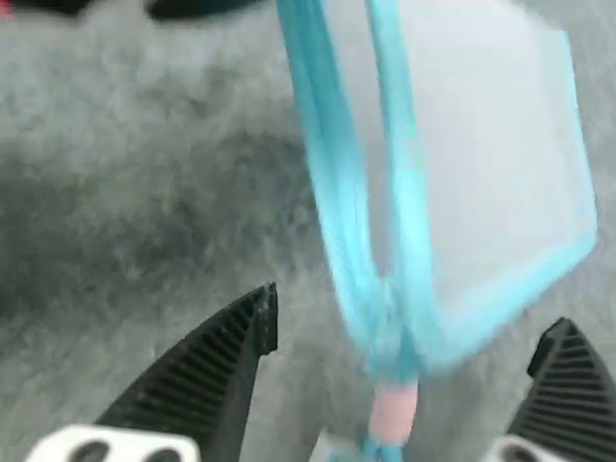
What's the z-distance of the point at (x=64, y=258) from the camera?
~181 millimeters

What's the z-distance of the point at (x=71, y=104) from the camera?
~192 millimeters

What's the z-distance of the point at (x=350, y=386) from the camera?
~204 millimeters

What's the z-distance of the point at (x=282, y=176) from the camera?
~213 millimeters

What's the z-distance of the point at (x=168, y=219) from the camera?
~195 millimeters

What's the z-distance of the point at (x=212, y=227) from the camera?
~200 millimeters

